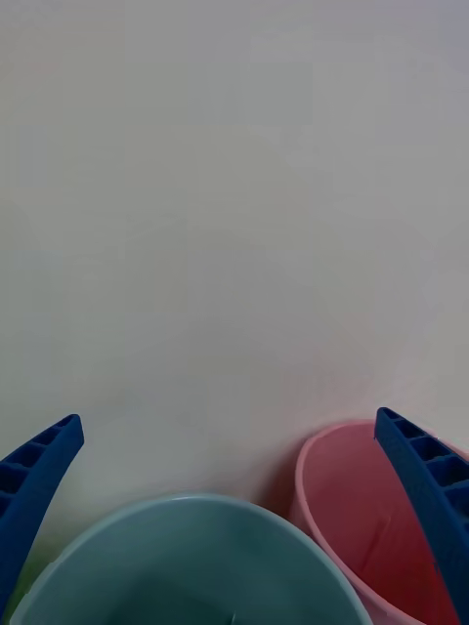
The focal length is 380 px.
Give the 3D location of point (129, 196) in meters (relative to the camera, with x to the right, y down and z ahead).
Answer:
(-0.046, -0.052, 0.170)

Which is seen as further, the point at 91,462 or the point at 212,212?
the point at 91,462

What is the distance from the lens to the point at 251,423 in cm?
27.3

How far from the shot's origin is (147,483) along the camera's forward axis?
0.245 meters

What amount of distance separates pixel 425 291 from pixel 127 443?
256 mm

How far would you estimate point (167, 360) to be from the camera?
0.216 meters

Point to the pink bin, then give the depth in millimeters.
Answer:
[342, 509], 346 millimeters

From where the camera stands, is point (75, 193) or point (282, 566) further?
point (282, 566)

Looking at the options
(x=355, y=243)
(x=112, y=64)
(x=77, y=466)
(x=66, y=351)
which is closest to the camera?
(x=112, y=64)

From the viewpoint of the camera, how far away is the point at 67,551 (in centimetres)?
19.6

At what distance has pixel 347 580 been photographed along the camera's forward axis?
0.201 meters

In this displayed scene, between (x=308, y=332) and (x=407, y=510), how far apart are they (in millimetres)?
209

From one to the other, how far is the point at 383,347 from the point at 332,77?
20.4 cm

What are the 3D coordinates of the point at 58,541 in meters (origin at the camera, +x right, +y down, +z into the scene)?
(-0.105, 0.136, 0.228)

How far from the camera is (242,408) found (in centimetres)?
26.2

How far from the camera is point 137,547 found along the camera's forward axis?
0.746ft

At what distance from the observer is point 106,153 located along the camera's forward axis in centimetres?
15.9

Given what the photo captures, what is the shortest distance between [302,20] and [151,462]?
0.252m
